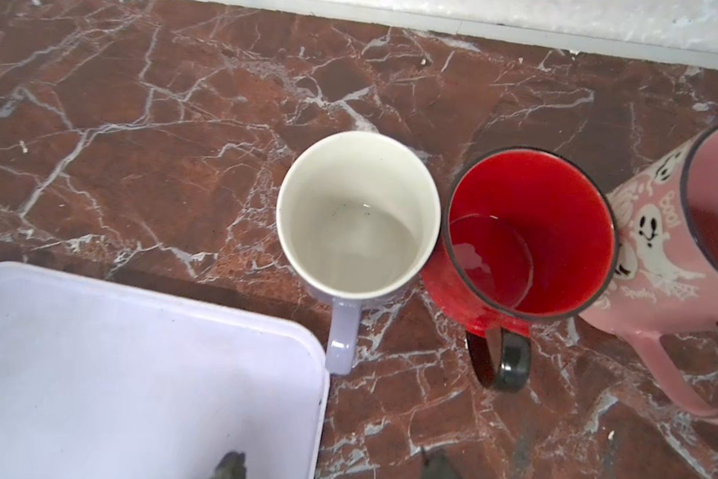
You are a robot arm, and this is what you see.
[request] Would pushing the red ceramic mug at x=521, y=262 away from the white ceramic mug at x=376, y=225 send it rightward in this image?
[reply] yes
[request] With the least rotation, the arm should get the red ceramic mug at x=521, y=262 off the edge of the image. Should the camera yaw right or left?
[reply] left
